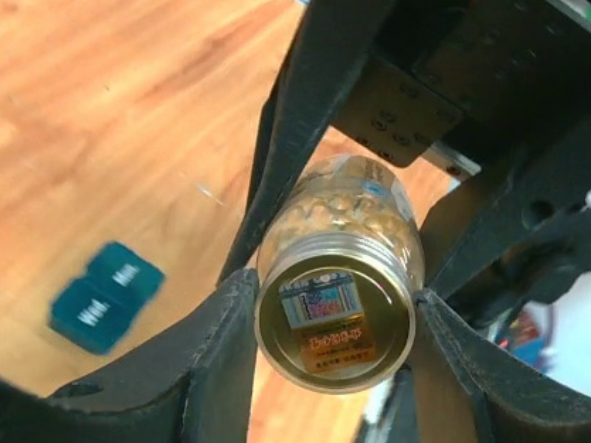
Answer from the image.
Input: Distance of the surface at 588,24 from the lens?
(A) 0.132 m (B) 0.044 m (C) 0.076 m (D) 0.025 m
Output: (A) 0.132 m
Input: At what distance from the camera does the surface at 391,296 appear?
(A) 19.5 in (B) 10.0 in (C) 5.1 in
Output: (C) 5.1 in
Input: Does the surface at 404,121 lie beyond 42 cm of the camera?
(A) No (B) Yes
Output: (A) No
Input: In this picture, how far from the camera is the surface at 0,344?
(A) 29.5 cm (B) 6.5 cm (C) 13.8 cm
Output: (A) 29.5 cm
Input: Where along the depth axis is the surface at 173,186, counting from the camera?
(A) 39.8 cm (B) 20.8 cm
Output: (A) 39.8 cm
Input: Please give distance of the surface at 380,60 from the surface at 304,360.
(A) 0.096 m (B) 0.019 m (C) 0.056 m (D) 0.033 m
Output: (A) 0.096 m
